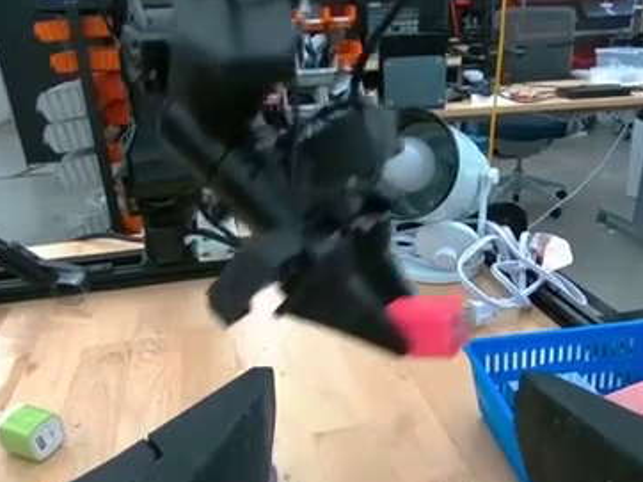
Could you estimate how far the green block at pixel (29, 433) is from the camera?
approx. 39.4 cm
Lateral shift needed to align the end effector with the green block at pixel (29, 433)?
left by 22.2 cm
